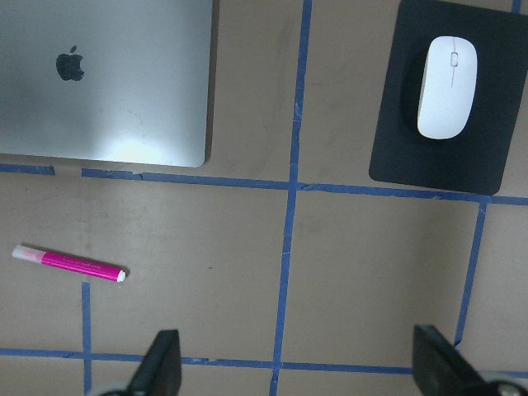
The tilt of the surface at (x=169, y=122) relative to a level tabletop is 0°.
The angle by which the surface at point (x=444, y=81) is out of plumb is 88°.
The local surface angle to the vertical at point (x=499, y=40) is 90°.
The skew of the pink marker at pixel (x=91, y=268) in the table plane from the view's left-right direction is 14°.
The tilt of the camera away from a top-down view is 11°.
